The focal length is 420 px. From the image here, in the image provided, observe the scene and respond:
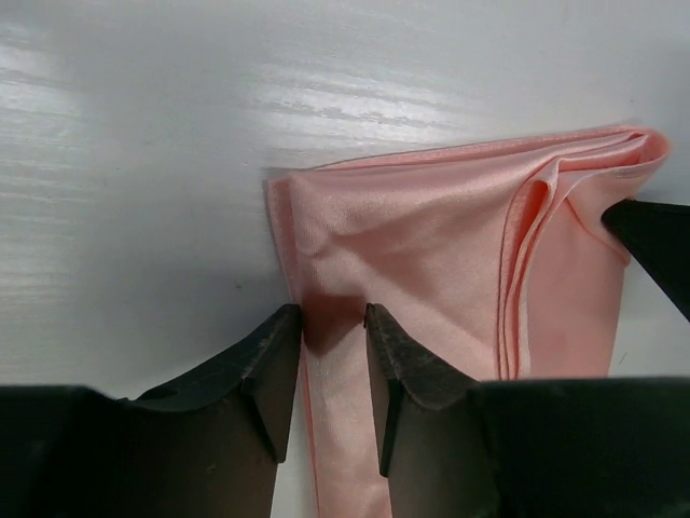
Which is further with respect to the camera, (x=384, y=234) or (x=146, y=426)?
(x=384, y=234)

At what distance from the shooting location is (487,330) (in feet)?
0.624

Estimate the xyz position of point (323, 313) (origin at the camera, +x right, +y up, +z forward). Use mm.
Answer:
(-9, -17, 152)

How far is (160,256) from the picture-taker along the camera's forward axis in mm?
126

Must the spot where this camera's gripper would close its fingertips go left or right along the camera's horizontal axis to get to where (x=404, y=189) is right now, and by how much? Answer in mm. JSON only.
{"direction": "right", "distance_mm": 25}

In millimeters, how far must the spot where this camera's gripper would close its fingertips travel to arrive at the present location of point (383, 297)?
23

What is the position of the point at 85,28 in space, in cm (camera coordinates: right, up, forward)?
(-6.4, 5.7, 10.1)

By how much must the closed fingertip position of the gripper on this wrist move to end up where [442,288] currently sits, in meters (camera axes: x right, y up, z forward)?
(0.044, 0.007, 0.022)

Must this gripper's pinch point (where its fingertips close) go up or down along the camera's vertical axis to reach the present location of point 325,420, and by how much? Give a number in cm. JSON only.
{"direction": "down", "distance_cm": 4.6}

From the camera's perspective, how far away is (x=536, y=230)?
17.7 cm

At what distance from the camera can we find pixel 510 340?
195 mm

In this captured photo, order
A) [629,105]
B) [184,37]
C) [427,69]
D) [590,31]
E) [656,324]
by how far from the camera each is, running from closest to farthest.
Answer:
[184,37], [427,69], [590,31], [629,105], [656,324]

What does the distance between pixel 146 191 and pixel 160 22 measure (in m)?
0.044

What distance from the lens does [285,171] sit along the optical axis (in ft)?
0.436

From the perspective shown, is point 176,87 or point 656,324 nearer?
point 176,87

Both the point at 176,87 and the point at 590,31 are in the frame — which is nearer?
the point at 176,87

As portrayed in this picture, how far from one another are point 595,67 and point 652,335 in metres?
0.183

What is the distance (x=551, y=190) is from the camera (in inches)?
6.63

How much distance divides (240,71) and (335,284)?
0.073 meters

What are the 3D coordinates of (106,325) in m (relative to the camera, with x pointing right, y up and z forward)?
(-0.073, -0.018, 0.126)

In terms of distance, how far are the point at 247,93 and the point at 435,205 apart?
2.85 inches

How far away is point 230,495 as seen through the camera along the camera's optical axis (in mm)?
69

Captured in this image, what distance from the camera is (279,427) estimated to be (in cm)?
10.3

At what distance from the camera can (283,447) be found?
0.350 feet

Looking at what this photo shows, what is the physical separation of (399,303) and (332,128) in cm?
7.1

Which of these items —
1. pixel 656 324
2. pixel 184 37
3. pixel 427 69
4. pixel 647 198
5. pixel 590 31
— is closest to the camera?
pixel 184 37

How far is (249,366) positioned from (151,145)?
6.9 centimetres
